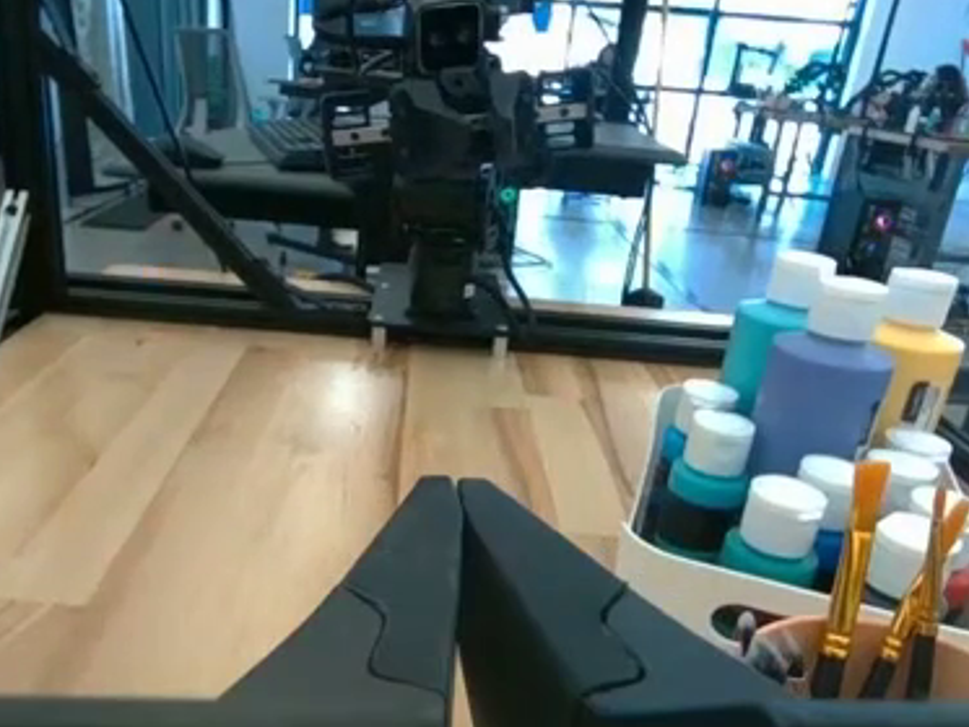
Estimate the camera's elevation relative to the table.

It's 0.256 m up.

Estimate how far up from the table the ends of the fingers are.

The tips are 0.193 m up.

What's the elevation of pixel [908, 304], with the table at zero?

Its height is 0.158 m.

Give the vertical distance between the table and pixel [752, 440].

It's 0.098 m up.

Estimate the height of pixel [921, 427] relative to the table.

It's 0.105 m up.

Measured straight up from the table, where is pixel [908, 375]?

It's 0.130 m up.

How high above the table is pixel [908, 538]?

Its height is 0.109 m.

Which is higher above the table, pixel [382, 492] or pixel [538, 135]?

It's pixel [538, 135].

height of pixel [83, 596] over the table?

Its height is 0.000 m.

